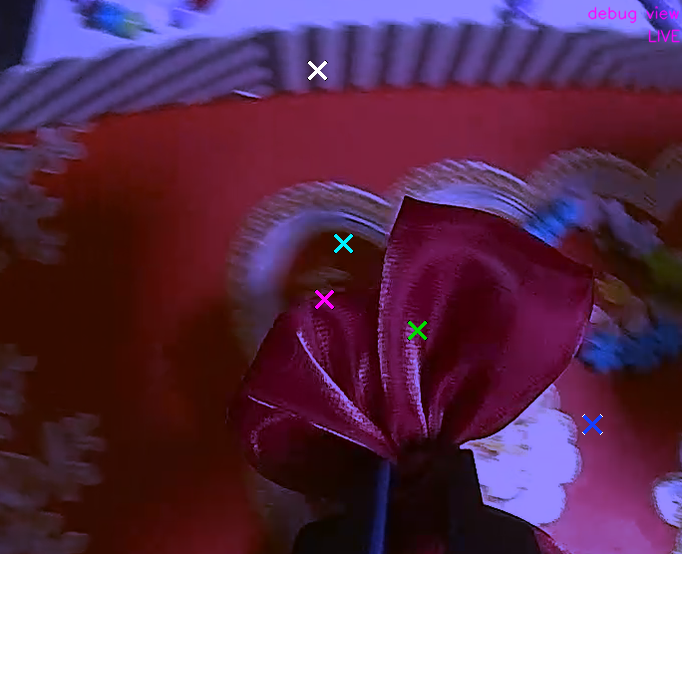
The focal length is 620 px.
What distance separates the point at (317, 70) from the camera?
7.1 in

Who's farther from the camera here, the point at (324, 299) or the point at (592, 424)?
The point at (592, 424)

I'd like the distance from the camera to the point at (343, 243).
7.2 in

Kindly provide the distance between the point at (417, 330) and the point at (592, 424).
3.1 in

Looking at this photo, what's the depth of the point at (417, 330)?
4.8 in

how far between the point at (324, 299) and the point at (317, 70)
3.4 in

